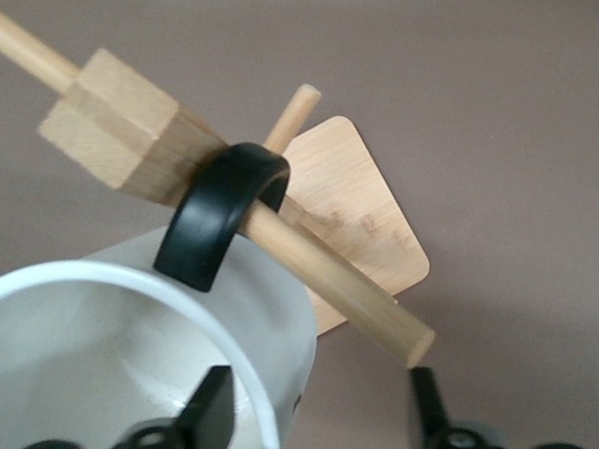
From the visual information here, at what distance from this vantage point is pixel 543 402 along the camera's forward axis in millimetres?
413

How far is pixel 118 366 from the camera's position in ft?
0.708

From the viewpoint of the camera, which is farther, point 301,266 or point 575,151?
point 575,151

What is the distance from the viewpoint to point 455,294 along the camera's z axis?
0.433 meters

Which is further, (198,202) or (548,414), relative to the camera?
(548,414)

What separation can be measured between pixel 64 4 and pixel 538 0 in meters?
0.449

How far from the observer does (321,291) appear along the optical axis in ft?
0.429

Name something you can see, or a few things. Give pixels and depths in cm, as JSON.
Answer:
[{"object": "cup", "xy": [82, 356], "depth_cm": 19.6}]

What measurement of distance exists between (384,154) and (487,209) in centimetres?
10.2

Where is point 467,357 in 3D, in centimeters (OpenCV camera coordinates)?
(14.2, 11.2, 42.6)

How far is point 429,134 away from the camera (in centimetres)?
45.0

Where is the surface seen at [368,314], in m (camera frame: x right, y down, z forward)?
(0.017, 0.021, 0.122)

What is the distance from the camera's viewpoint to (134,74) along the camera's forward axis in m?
0.124

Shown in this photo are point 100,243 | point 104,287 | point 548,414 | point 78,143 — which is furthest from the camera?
point 100,243

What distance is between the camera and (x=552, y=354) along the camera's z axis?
1.363 ft

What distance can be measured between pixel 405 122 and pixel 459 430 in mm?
370

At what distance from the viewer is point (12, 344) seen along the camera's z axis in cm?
16.2

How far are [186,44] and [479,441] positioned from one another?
46.4 cm
